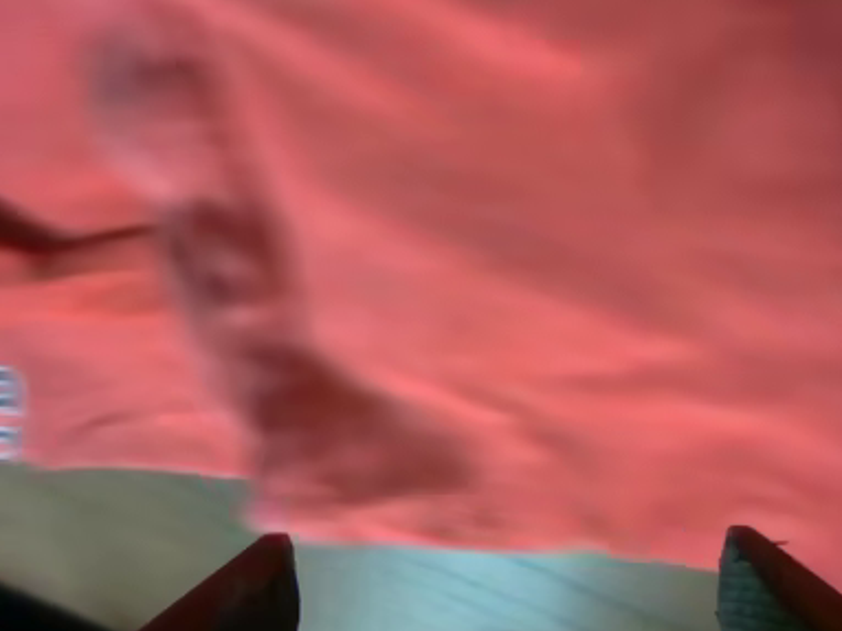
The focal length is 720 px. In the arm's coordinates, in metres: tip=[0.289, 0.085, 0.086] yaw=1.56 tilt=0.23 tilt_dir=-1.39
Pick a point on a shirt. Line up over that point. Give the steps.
Shirt: pixel (533, 220)
Spot straight below the gripper: (595, 290)
Gap right in the image: about -0.017 m
Gap up in the image: about 0.017 m
Image right, in the arm's axes = (cos(yaw), sin(yaw)) = (cos(1.56), sin(1.56)) = (0.011, 1.000)
Image up, in the arm's axes = (-sin(yaw), cos(yaw)) = (-1.000, 0.011)
Move = gap right * image right + gap up * image up = -0.017 * (0.011, 1.000) + 0.017 * (-1.000, 0.011) = (-0.017, -0.017) m
Goal = tip + move = (0.289, 0.085) + (-0.017, -0.017) = (0.272, 0.068) m
Length of the move = sqrt((-0.017)^2 + (-0.017)^2) = 0.024 m
Lined up already (within 0.02 m)? 0.024 >= 0.02, so no
